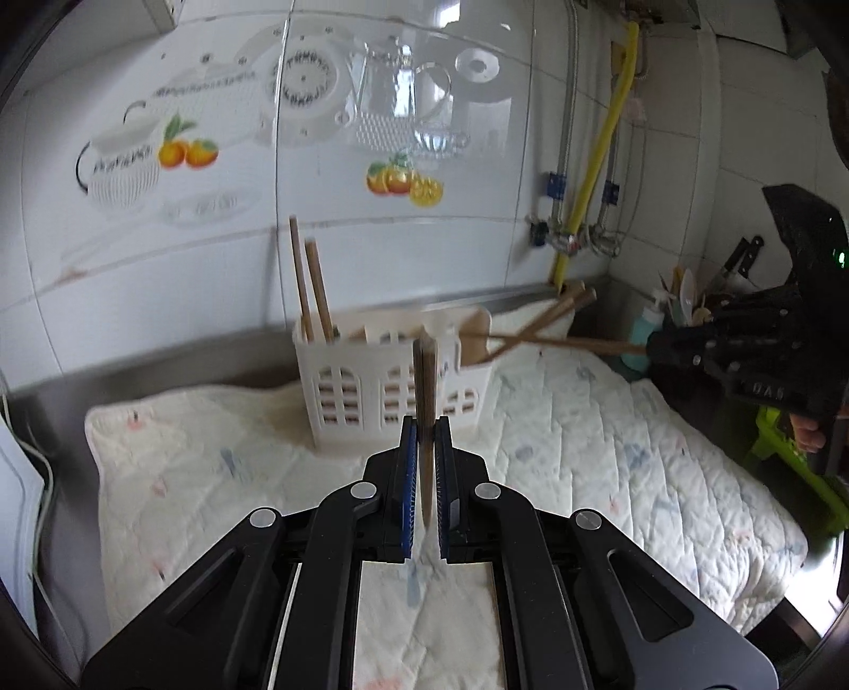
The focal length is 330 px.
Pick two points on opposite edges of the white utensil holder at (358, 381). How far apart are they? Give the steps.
Actual span ≈ 18.6 cm
Opposite edges: (302, 385), (490, 374)
Apparent span = √((490 - 302)² + (385 - 374)²) = 188 px
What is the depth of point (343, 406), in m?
0.303
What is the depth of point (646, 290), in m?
0.572
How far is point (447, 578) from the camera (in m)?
0.224
